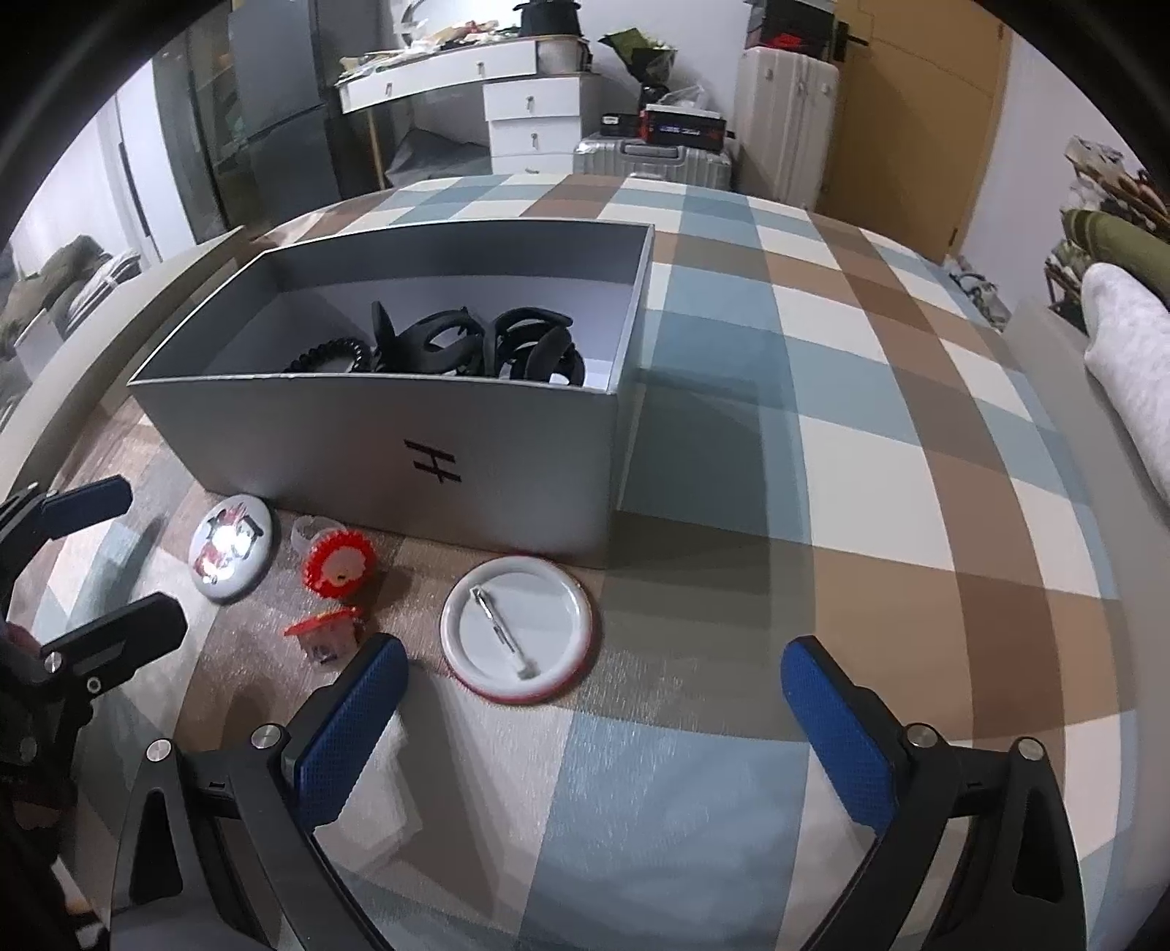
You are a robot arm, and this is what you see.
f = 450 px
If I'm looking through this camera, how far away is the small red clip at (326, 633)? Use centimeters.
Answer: Its depth is about 10.0 centimeters.
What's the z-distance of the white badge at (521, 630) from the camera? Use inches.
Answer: The depth is 4.4 inches.
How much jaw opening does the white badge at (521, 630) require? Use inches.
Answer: That'd be about 1.6 inches.
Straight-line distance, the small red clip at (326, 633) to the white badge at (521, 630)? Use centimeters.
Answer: My estimate is 5.3 centimeters.
